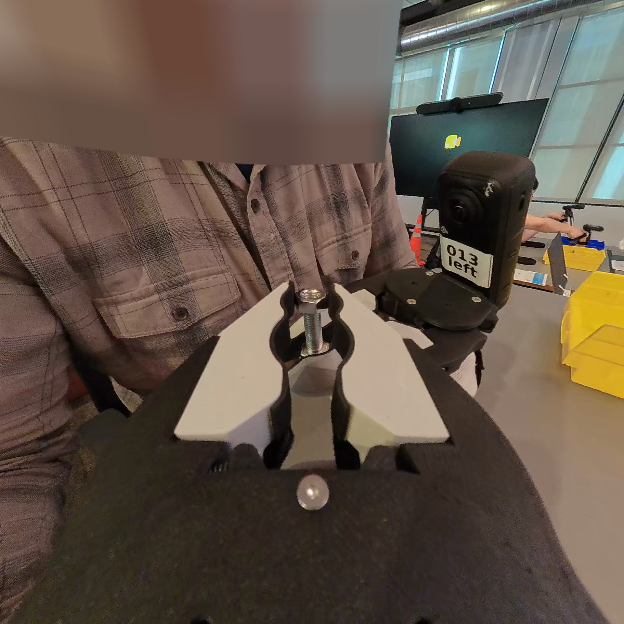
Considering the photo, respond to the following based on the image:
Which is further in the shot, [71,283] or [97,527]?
[71,283]

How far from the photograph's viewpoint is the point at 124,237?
0.218 m

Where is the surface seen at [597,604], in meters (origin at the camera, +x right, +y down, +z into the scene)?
(0.202, 0.206, 0.185)

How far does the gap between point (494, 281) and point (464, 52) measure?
18.714 ft

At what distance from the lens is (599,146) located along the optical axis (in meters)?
3.440

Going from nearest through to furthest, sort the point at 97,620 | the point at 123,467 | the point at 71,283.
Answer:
the point at 97,620 < the point at 123,467 < the point at 71,283

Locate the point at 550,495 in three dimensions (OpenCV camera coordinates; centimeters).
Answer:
(22.3, 17.2, 24.5)

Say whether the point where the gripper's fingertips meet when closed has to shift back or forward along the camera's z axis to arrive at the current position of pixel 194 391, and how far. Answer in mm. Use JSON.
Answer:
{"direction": "back", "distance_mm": 79}

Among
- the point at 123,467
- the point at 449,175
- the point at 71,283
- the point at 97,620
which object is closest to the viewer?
the point at 97,620

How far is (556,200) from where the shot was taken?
12.726 feet

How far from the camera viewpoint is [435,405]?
2.79 inches

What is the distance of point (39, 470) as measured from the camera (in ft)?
0.591

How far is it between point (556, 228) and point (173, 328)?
2.624m

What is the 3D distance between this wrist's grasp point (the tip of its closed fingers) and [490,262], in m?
0.110

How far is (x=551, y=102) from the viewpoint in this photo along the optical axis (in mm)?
3551

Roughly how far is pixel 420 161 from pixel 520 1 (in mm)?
1759

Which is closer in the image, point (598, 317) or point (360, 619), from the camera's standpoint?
point (360, 619)

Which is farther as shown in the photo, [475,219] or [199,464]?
[475,219]

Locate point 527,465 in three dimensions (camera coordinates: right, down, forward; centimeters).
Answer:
(22.2, 15.8, 27.0)

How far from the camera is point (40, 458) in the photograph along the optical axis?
18.5cm

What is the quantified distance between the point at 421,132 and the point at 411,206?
162.8 cm

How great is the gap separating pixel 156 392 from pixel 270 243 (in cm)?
23.8

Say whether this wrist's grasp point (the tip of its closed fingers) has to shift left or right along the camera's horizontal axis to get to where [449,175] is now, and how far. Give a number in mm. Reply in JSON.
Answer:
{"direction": "right", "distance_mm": 77}

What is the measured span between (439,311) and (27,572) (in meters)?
0.281

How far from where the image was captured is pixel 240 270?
27.7cm

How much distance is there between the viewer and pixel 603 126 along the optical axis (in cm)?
335.4

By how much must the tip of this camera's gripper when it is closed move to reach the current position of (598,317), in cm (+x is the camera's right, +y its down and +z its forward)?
(50.1, 2.4, 30.6)
